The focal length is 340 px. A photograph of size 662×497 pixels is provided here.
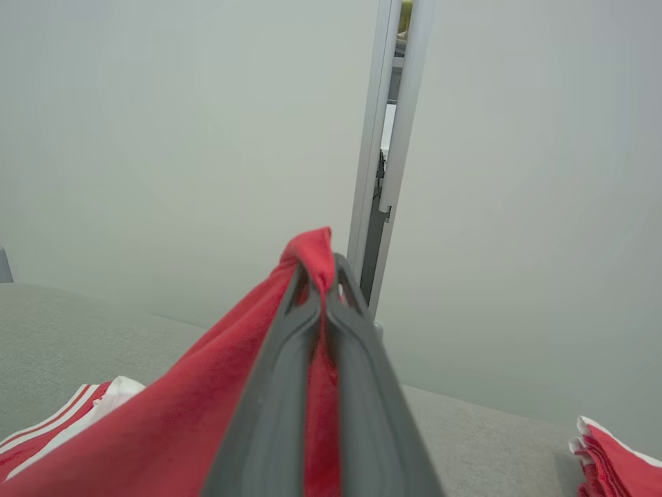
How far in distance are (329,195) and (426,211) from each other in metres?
0.184

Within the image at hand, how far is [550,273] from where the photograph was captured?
609 millimetres

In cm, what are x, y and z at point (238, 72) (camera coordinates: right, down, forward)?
(-16.9, -32.3, 60.8)

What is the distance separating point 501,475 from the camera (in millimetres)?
309

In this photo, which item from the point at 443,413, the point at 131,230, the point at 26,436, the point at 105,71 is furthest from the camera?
the point at 131,230

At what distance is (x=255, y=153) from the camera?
65.5cm

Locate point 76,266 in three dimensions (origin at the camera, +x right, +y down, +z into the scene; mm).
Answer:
(-672, 48, 866)

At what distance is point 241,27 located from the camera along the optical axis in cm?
58.1

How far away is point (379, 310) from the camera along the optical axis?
722 mm

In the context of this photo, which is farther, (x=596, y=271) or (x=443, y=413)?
(x=596, y=271)

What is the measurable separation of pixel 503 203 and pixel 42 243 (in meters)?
1.104

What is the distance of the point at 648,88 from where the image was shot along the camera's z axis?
0.482 metres

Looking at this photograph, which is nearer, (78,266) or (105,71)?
(105,71)

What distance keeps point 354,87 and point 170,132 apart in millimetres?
384

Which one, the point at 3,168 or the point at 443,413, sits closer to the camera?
the point at 443,413

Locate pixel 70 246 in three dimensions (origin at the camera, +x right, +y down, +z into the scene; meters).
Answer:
(-0.674, -0.005, 0.846)

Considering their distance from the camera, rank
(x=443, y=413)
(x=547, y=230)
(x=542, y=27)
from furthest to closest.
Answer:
(x=547, y=230) > (x=542, y=27) > (x=443, y=413)

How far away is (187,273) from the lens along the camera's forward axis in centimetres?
79.2

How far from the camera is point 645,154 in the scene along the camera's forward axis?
1.678 ft

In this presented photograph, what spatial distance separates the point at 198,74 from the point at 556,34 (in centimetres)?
60.2

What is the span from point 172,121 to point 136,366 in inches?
19.45

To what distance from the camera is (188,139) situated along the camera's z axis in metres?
0.674

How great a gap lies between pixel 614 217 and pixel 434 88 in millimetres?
369
